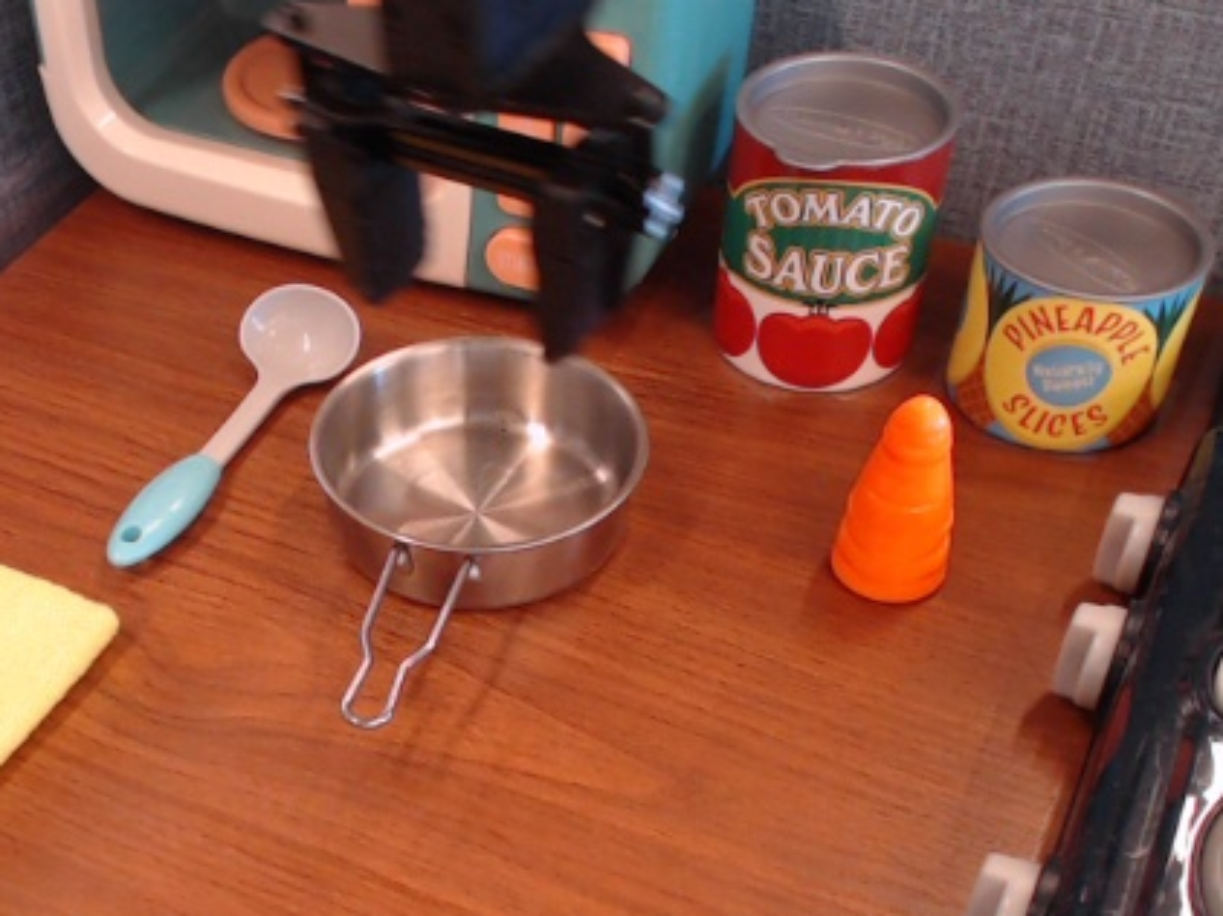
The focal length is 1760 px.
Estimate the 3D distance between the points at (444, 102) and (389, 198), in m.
0.052
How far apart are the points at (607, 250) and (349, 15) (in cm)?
8.2
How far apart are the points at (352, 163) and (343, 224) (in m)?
0.017
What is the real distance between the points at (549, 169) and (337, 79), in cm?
5.8
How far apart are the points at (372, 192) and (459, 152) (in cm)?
3.1
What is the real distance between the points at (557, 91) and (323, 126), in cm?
6.0
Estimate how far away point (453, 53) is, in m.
0.365
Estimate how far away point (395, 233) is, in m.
0.431
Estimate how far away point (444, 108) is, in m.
0.374
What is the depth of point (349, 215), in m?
0.415
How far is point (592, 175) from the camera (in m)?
0.372
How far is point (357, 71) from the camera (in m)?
0.387
